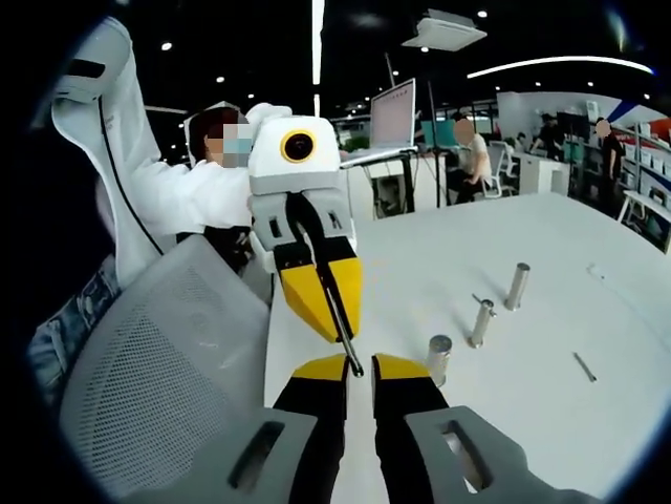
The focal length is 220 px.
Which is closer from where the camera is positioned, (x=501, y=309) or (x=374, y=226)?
(x=501, y=309)

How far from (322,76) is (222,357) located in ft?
16.39

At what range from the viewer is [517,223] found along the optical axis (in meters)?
0.46

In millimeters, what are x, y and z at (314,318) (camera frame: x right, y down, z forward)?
(-18, 33, 116)

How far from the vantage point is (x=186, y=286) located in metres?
0.23

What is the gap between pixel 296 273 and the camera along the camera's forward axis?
128 mm

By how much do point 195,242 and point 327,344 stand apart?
226 mm

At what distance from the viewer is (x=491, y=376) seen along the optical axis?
0.560ft

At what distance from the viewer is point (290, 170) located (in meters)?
0.16

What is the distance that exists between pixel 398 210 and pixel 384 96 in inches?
82.34

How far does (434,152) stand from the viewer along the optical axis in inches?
64.83

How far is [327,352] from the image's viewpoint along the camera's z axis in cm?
24.6

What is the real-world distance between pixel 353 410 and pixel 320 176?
0.698 ft

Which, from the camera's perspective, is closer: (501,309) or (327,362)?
(327,362)

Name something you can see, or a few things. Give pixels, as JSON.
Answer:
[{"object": "cotter pin", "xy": [351, 351]}]

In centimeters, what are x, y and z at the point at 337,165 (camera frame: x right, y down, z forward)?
(-0.9, -7.7, 17.6)

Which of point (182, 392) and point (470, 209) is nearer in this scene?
point (182, 392)

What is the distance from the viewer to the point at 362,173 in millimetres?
1107
